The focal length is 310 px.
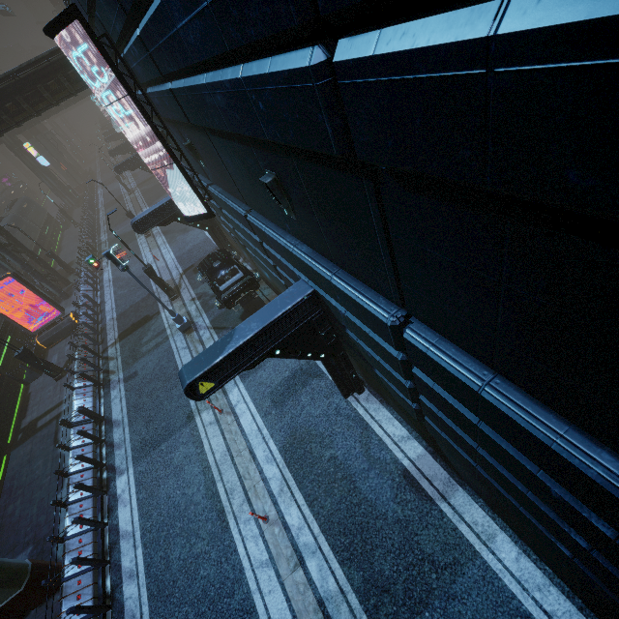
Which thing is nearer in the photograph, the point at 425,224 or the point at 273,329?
the point at 425,224

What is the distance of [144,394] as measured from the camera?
14.2 m

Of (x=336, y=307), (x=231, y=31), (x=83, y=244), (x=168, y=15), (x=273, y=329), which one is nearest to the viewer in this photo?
(x=231, y=31)

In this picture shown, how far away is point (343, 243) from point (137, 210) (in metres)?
36.6

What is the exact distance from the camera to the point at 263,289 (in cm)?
1609

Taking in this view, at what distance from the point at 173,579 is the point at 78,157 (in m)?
96.6

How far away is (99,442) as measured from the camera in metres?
12.9

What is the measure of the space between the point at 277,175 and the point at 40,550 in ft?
49.3

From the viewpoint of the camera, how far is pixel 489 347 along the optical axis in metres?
3.09

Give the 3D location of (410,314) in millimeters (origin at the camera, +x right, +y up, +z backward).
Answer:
(1453, -76, -4449)

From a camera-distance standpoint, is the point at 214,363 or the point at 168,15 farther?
the point at 214,363

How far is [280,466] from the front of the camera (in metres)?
9.71

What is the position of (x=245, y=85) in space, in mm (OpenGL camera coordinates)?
(-717, 2497, -3451)

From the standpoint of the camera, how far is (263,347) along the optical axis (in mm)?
7105

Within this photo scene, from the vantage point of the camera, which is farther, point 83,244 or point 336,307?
point 83,244

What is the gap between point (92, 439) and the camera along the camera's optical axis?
12.7 meters

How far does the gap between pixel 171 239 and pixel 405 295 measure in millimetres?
25111

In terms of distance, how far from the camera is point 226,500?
31.6 feet

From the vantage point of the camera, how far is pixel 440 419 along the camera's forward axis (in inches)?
208

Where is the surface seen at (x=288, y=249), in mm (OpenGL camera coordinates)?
(-454, 1318, -6750)

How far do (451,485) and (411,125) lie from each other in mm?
8656

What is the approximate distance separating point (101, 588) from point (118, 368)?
9593 mm

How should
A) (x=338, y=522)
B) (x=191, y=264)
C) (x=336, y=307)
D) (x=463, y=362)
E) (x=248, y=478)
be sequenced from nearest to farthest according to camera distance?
(x=463, y=362) < (x=336, y=307) < (x=338, y=522) < (x=248, y=478) < (x=191, y=264)
